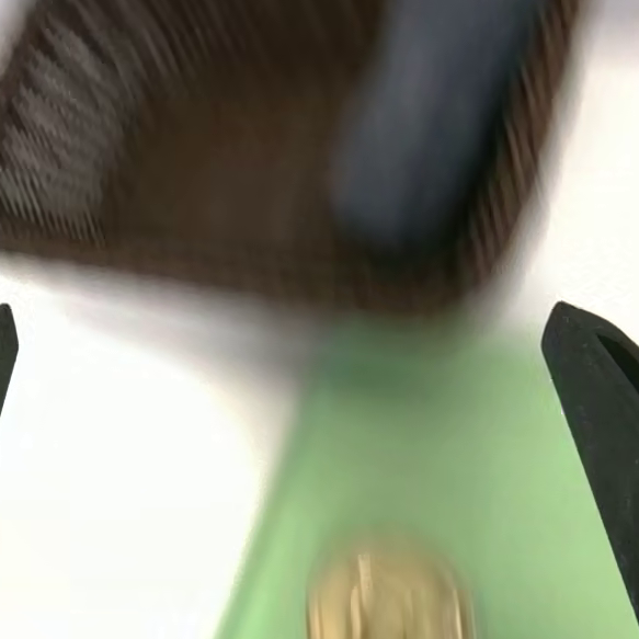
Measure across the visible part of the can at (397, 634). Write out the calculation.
Real size ≈ 6.4 cm
Opposite edges: (306, 634), (472, 634)
Apparent size = 472 − 306 = 166 px
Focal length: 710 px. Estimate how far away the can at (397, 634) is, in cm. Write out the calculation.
Depth = focal length × real size / apparent size = 710 × 6.4 / 166 = 27.4 cm
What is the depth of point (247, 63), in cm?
43.2
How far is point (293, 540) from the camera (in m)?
0.335
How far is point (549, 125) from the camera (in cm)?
23.8
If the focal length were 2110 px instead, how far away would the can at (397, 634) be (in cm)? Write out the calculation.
Depth = focal length × real size / apparent size = 2110 × 6.4 / 166 = 81.3 cm
